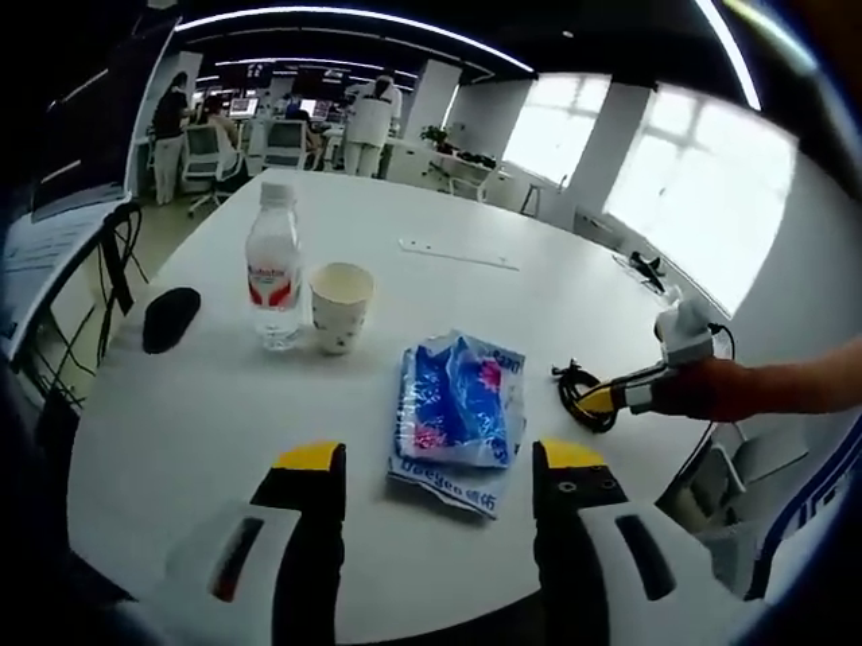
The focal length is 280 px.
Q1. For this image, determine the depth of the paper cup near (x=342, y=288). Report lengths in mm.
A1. Looks like 285 millimeters.

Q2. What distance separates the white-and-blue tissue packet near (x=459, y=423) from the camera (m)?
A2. 0.23 meters or so.

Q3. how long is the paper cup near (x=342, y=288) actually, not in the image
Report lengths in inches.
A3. Probably 4 inches.

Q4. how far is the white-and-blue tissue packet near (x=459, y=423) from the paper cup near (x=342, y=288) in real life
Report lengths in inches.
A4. About 7 inches apart.

